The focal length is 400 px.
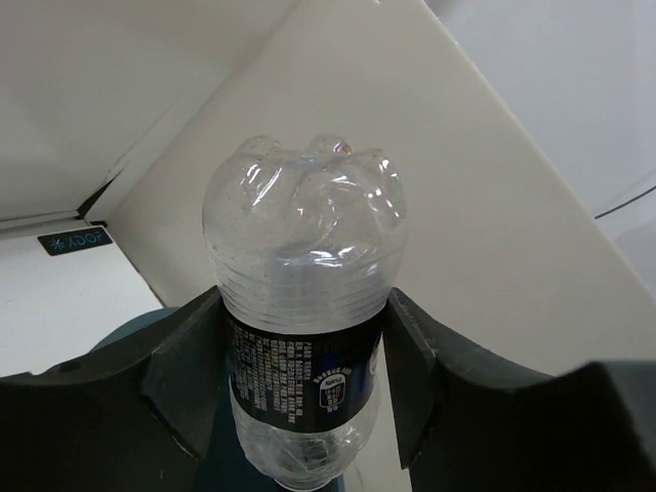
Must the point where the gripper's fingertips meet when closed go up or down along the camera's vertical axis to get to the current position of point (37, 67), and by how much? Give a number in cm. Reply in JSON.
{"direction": "up", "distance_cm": 18.0}

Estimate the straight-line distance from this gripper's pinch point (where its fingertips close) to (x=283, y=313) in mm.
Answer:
36

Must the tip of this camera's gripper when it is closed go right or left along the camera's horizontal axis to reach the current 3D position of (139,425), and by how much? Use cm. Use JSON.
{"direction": "left", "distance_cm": 2.9}

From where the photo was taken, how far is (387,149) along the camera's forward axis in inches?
20.69

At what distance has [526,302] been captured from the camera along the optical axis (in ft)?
1.66

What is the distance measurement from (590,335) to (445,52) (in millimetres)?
382

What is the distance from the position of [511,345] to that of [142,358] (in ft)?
1.77

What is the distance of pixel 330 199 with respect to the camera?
118 mm

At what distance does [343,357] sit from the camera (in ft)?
0.40

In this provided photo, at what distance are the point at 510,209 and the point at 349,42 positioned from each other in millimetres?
291

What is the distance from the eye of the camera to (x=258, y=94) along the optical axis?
22.06 inches

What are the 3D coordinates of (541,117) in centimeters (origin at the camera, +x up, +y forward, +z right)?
(30.4, 91.5, 50.8)

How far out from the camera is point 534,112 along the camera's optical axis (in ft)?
3.01

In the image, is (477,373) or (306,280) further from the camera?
(306,280)

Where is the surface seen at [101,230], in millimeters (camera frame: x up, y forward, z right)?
(32, 637, -348)

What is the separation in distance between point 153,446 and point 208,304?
4.7 cm

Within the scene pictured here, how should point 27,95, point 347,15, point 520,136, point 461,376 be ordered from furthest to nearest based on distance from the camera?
1. point 347,15
2. point 520,136
3. point 27,95
4. point 461,376

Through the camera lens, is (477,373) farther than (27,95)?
No

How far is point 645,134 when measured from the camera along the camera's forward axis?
873mm

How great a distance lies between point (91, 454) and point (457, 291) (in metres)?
0.52

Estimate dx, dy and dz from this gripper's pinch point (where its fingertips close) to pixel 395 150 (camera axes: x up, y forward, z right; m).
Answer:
(0.146, 0.373, 0.103)

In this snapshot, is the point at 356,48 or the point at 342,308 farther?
the point at 356,48

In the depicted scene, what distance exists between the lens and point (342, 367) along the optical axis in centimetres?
12.4

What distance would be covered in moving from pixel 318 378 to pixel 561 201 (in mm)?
452

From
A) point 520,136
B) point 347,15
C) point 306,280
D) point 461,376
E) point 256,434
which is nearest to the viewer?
point 461,376

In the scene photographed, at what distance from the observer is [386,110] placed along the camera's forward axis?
51.4 cm

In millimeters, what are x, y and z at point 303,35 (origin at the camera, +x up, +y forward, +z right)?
(281, 523, -21)
